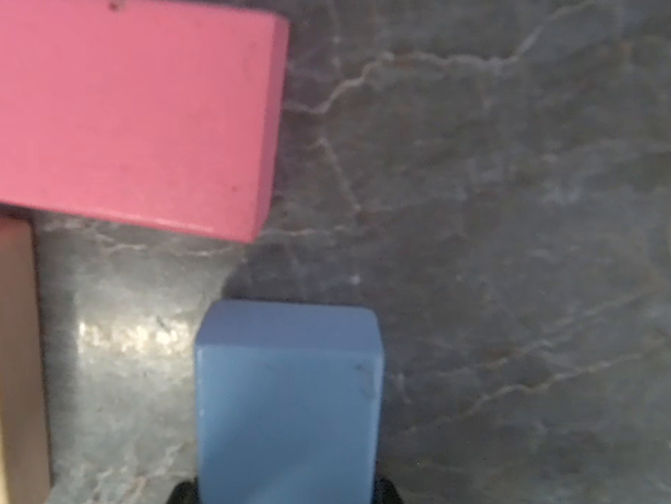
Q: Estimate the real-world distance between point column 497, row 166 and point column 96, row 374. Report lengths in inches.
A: The distance is about 3.2 inches.
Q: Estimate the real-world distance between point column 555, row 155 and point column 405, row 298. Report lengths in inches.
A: The distance is about 1.2 inches.
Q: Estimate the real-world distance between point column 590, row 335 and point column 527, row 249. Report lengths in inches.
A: The distance is about 0.7 inches.
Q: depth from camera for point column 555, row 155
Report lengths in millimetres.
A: About 79 millimetres.
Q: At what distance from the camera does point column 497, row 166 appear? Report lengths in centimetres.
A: Close to 7.9 centimetres.
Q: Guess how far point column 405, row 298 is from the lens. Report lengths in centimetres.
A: Looks like 8.6 centimetres.
